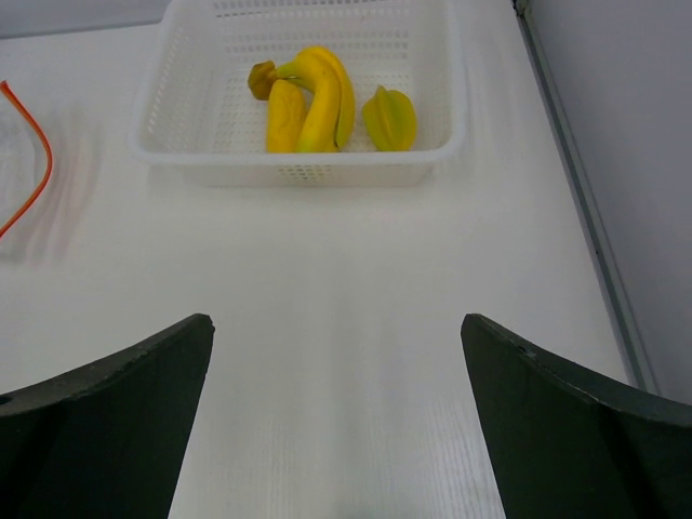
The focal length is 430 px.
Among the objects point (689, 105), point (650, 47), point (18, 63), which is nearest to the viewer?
point (689, 105)

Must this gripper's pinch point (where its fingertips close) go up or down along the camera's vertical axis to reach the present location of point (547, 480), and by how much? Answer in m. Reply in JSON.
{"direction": "down", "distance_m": 0.026}

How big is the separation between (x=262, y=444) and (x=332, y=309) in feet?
0.488

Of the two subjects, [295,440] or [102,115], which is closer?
[295,440]

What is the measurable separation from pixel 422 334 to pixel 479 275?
92mm

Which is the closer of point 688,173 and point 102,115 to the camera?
point 688,173

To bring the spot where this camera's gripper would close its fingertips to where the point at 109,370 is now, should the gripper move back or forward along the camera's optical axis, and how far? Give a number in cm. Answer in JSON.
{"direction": "back", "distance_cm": 5.7}

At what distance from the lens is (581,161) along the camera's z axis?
0.499 m

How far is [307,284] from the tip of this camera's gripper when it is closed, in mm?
318

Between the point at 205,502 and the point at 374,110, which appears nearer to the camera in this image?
the point at 205,502

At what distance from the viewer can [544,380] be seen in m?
0.089

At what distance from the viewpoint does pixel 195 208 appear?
0.516m

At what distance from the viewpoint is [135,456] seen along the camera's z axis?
0.310 feet

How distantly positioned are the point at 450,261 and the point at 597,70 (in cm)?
27.3

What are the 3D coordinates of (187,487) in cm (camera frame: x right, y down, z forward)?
(-14.9, 21.0, 39.4)

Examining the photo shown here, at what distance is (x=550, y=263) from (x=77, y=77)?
702mm

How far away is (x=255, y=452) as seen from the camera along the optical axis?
0.401 meters

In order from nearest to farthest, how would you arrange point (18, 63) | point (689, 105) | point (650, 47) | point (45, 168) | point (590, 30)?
point (689, 105)
point (650, 47)
point (590, 30)
point (45, 168)
point (18, 63)

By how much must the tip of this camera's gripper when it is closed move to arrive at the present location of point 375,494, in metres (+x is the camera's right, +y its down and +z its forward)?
(0.031, 0.189, 0.231)

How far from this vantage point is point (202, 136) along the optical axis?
0.544 metres

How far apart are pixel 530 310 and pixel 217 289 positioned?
336mm

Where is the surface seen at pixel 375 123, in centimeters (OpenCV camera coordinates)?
(3.5, -16.2, 49.3)

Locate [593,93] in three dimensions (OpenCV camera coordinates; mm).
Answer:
(284, -195, 481)

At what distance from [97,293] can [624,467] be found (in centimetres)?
52.8

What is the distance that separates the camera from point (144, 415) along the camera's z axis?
99 millimetres

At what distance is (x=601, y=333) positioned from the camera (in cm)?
42.3

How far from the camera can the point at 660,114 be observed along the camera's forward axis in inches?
15.09
